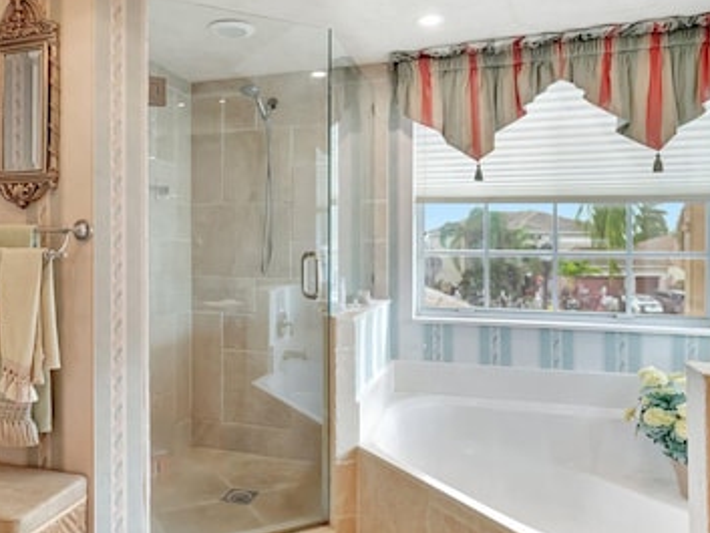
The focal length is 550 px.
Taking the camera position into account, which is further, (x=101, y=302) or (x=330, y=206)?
(x=330, y=206)

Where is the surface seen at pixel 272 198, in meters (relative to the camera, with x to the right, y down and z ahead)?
(-0.42, -0.34, 2.68)

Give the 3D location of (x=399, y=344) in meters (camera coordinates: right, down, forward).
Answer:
(0.22, 0.42, 3.03)

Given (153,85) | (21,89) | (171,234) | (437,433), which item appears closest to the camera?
(21,89)

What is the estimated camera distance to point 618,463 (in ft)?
8.55

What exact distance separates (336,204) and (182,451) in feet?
4.20

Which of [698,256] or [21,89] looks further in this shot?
[698,256]

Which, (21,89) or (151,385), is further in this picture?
(151,385)

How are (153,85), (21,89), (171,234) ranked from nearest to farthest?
(21,89)
(153,85)
(171,234)

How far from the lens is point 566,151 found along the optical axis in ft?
9.59

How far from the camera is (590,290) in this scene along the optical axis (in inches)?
117

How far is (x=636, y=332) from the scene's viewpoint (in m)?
2.83

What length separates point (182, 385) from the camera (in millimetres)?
2348

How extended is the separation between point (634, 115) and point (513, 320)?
1.10 metres

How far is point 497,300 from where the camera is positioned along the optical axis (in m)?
3.05

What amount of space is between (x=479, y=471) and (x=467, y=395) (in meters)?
0.44

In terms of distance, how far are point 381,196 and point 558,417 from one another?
1.37 meters

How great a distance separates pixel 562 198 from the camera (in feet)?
9.65

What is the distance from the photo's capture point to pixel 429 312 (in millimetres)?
3080

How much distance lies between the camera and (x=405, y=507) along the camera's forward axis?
200cm

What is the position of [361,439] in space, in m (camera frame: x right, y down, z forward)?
(0.01, 0.70, 2.28)

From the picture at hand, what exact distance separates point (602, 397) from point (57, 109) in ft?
8.69

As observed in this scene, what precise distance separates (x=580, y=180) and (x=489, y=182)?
0.42 meters
